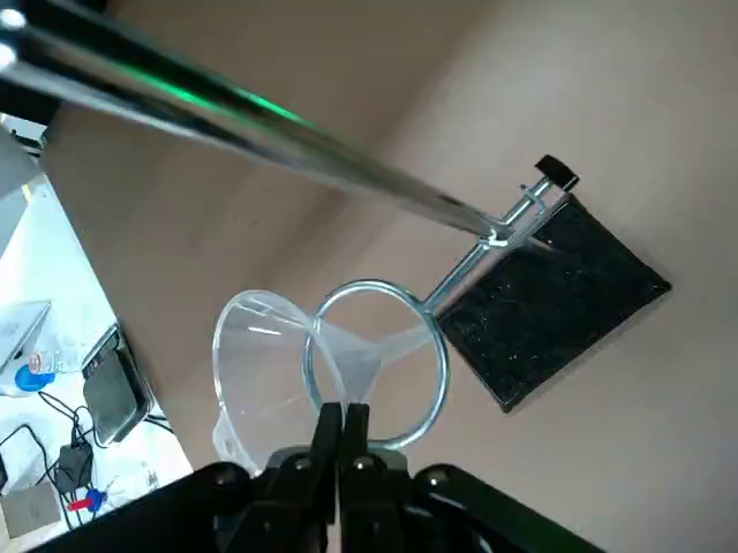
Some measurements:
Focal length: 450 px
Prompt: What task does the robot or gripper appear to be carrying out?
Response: It seems to be placing a funnel into the ring of a stand, or taking it out.

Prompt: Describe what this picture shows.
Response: A black gripper holds a translucent funnel at the metal ring of a stand with a black base on a brown surface, with cables and other items on a white surface at the left.

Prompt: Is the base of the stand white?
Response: No, the base is black.

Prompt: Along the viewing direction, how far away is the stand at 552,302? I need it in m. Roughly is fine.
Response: 0.46 m

